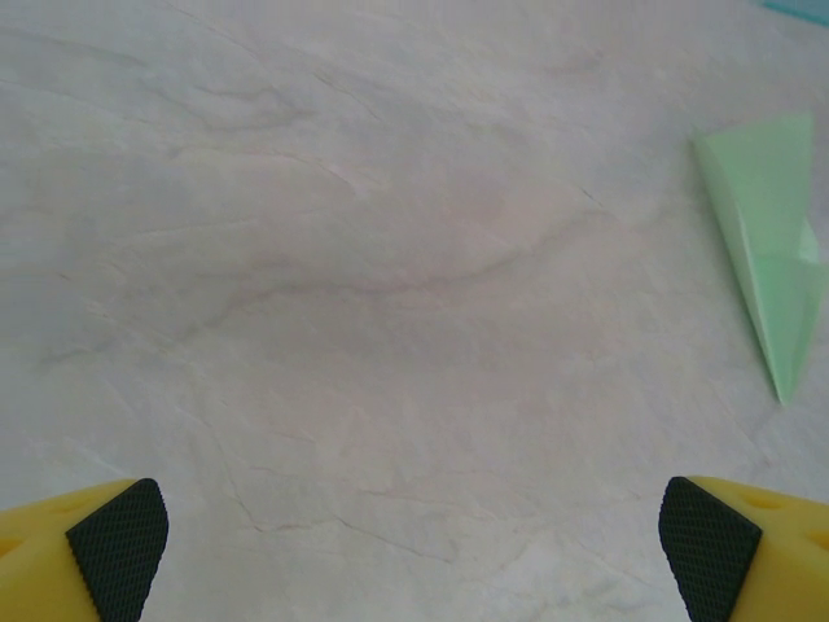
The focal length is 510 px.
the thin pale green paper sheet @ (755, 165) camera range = 39.6 cm.
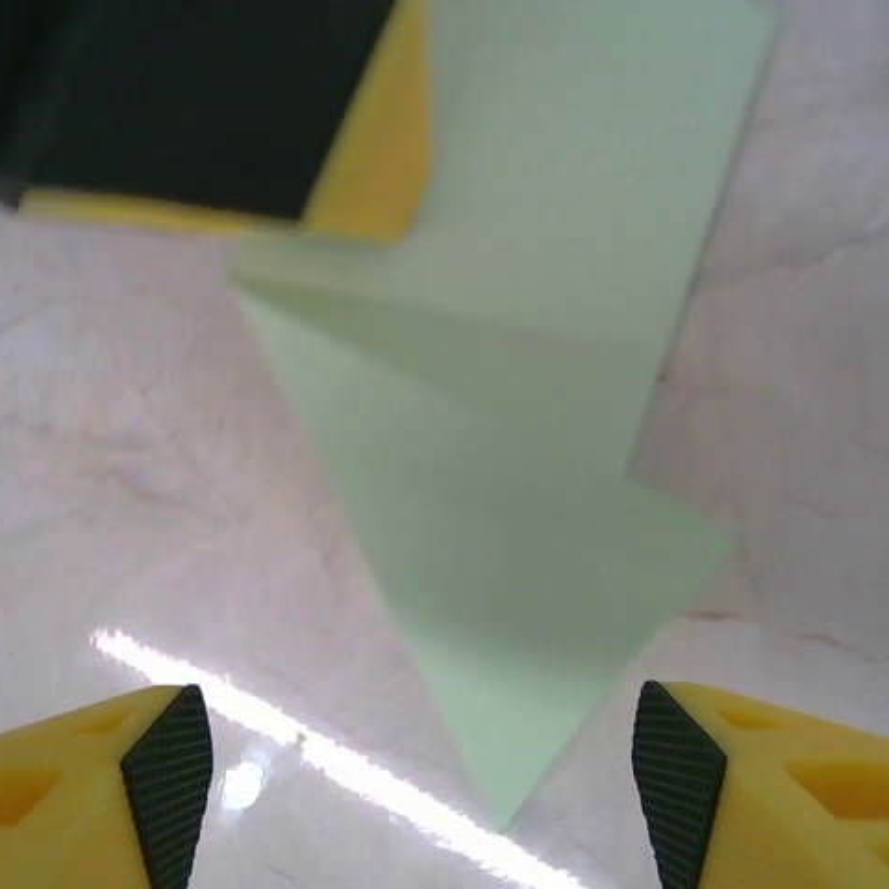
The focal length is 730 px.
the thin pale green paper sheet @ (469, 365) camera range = 17.3 cm.
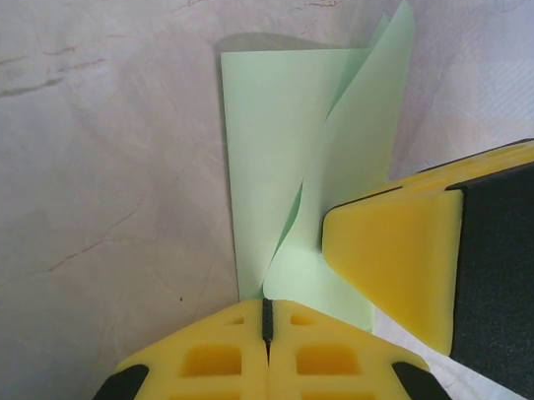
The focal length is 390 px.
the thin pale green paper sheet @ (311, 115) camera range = 9.9 cm.
